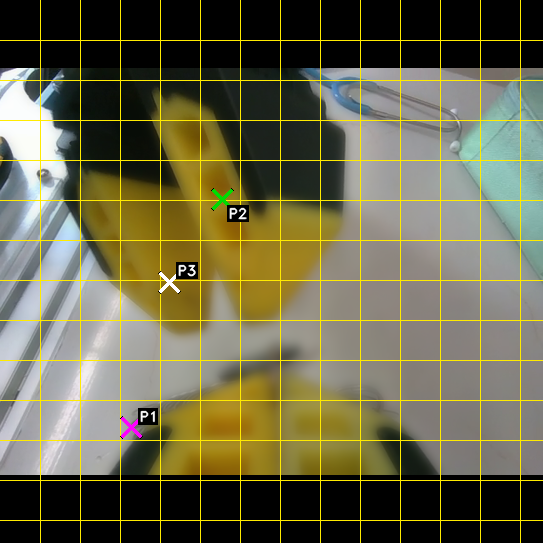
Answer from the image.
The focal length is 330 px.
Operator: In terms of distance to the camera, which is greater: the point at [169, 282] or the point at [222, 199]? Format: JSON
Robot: {"answer": "point at [169, 282]"}
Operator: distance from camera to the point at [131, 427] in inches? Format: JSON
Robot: {"answer_in": 8.8}
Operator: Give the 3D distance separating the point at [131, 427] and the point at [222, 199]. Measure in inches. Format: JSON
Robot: {"answer_in": 8.0}
